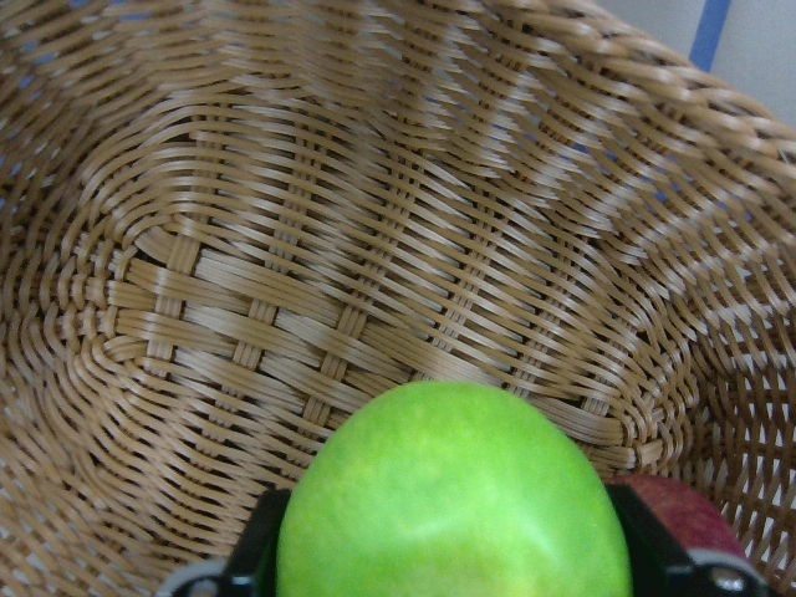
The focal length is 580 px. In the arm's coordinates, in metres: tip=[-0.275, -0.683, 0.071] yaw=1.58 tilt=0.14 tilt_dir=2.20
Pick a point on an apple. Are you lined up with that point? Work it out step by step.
Apple: pixel (449, 491)
Where the gripper would land: (443, 506)
Gap right in the image ≈ -0.007 m
Gap up in the image ≈ 0.020 m
Image right, in the arm's axes = (cos(yaw), sin(yaw)) = (cos(1.58), sin(1.58)) = (-0.009, 1.000)
Image up, in the arm's axes = (-sin(yaw), cos(yaw)) = (-1.000, -0.009)
Move = gap right × image right + gap up × image up = -0.007 × (-0.009, 1.000) + 0.020 × (-1.000, -0.009) = (-0.020, -0.007) m
Target = tip + move = (-0.275, -0.683) + (-0.020, -0.007) = (-0.295, -0.690) m
Distance to move = √((-0.020)² + (-0.007)²) = 0.021 m
Lined up (within 0.02 m)? 0.021 ≥ 0.02, so no
